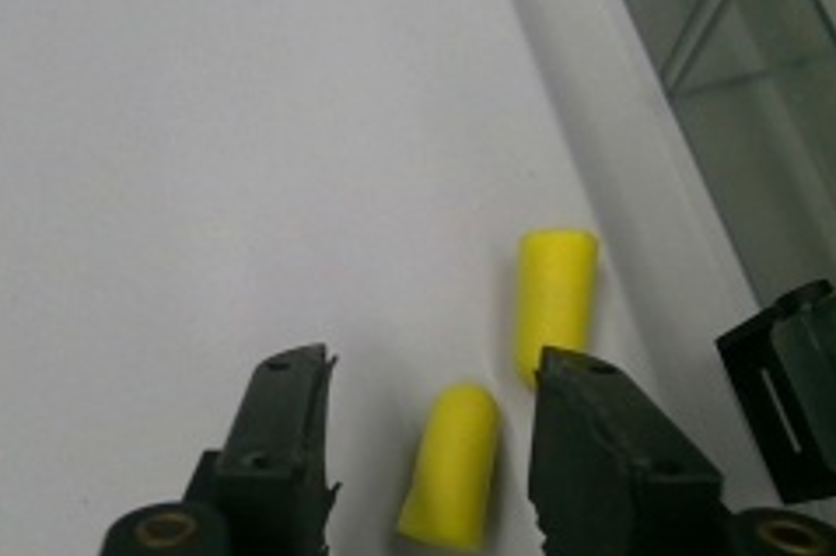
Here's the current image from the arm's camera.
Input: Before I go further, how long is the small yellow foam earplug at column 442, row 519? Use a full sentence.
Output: The actual length of the small yellow foam earplug at column 442, row 519 is close to 24 millimetres.
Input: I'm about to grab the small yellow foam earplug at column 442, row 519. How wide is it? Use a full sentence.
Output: To fit around the small yellow foam earplug at column 442, row 519, the fingers should spread 11 millimetres.
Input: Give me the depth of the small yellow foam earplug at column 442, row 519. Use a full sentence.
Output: The camera is separated from the small yellow foam earplug at column 442, row 519 by 107 millimetres.
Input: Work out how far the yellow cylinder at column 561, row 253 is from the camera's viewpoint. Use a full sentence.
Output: The distance between the lens and the yellow cylinder at column 561, row 253 is 117 millimetres.
